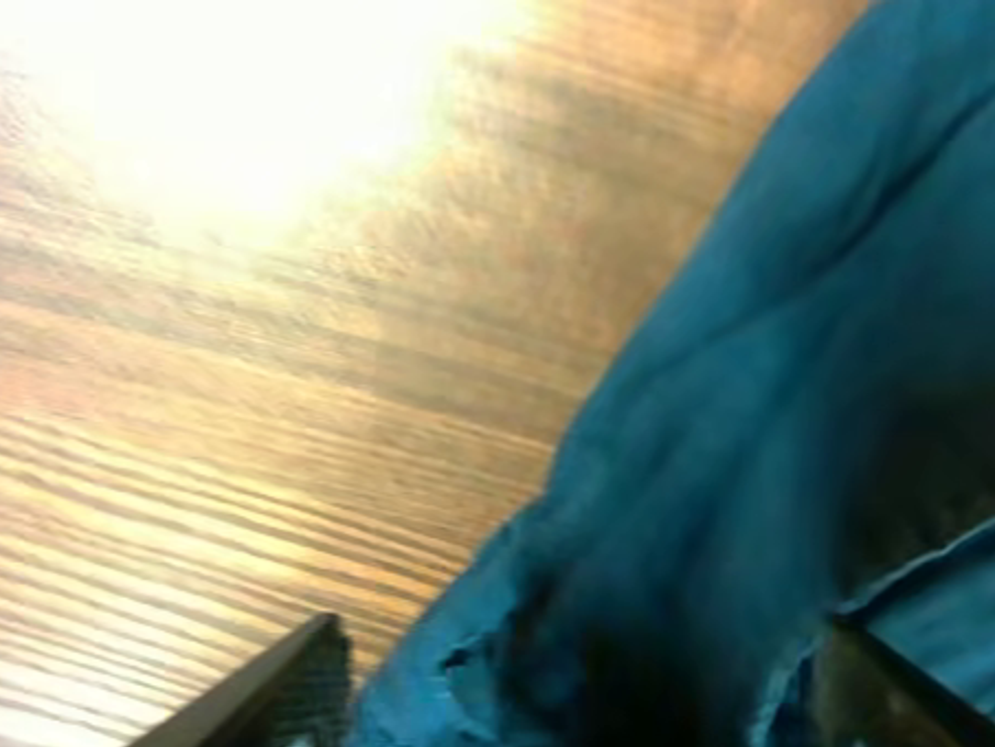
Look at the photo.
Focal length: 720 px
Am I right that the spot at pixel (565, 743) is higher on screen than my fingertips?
No.
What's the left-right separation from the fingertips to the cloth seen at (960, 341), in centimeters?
Roughly 8.9 centimeters to the right.
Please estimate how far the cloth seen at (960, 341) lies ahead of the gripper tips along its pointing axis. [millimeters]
Still 86 millimeters.
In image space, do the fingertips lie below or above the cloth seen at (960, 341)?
The fingertips appear below the cloth seen at (960, 341) in the 2D image.
